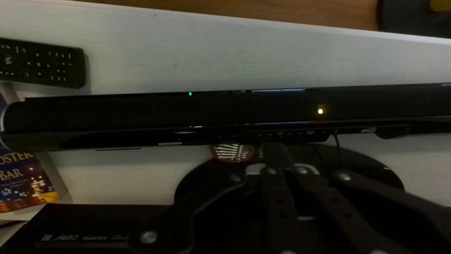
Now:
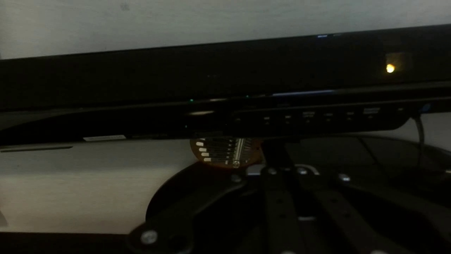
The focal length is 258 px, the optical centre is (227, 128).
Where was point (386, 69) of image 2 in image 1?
[317, 111]
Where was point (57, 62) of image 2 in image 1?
[142, 100]
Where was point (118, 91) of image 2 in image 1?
[181, 119]
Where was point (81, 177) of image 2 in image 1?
[132, 169]
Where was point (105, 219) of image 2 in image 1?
[144, 198]
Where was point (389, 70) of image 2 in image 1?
[319, 112]
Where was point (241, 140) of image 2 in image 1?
[242, 145]
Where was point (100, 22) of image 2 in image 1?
[158, 73]
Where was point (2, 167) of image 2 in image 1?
[77, 161]
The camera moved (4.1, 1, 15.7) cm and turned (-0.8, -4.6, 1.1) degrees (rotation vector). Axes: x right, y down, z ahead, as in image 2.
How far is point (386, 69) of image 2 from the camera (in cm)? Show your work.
Same point in image 1: (317, 111)
Lens distortion: small
Corrected for the turn = (317, 111) rotated by (0.8, 4.6, -1.1) degrees = (341, 105)
Disparity in x = 341 - 386 = -45 px
Pixels from centre = 341 - 227 = 114 px
Depth = (focal length * move right - pixels from centre * move ahead) / disparity = (258 * 4.1 - 114 * 15.7) / (-45) = (1057.8 - 1789.8) / (-45) = -732 / (-45) = 16.3 cm
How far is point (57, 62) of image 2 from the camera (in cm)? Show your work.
Same point in image 1: (142, 100)
Lens distortion: small
Corrected for the turn = (142, 100) rotated by (0.8, 4.6, -1.1) degrees = (164, 98)
Disparity in x = 164 - 57 = 107 px
Pixels from centre = 164 - 227 = -63 px
Depth = (focal length * move right - pixels from centre * move ahead) / disparity = (258 * 4.1 - (-63) * 15.7) / 107 = (1057.8 - (-989.1)) / 107 = 2046.9 / 107 = 19.1 cm
